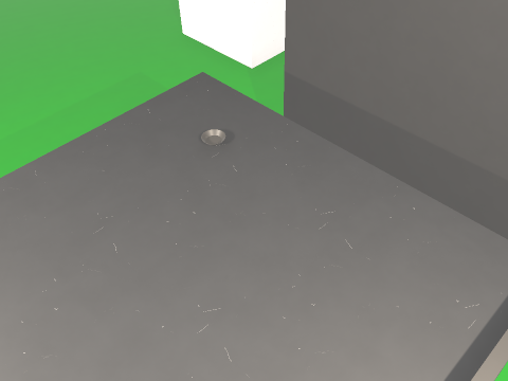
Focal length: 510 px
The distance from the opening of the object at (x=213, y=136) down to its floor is 1.0 cm.
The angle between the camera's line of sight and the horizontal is 45 deg.
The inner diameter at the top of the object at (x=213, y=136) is 5.2 cm.
